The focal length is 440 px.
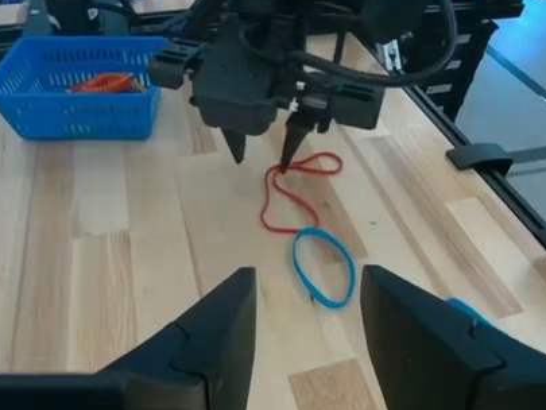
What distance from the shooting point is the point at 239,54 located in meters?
0.281

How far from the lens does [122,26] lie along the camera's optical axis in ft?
1.800

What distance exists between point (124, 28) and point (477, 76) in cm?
219.1

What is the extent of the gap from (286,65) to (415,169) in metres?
0.188

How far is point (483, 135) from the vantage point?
192.1 centimetres

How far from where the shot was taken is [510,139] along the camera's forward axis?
190.2cm

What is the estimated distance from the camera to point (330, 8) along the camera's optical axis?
252mm

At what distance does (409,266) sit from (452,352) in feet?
0.923

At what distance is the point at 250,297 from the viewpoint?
0.087 metres

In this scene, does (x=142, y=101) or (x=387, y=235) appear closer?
(x=387, y=235)

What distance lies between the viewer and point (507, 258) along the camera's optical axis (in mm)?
341

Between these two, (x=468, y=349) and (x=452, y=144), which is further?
(x=452, y=144)

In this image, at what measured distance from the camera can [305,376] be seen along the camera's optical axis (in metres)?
0.270

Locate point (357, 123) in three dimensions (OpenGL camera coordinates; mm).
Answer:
(60, 57, -308)

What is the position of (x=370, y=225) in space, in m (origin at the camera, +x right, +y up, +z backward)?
(0.080, -0.017, -0.361)

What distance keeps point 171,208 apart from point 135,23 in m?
0.317

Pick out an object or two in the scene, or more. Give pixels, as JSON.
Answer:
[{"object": "blue rubber band", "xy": [324, 266]}]

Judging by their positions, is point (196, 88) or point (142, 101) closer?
point (196, 88)
